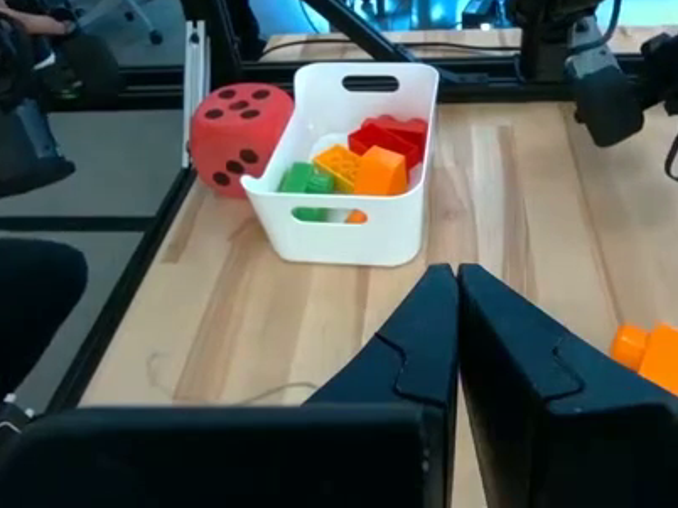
> Relative to the orange block at (668, 355), is steering to the left a move away from or toward it?
Away from.
> Seen from the camera, does reaching the red die at (243, 113) from its left put the hand between the orange block at (668, 355) and the red die at (243, 113)?
No.
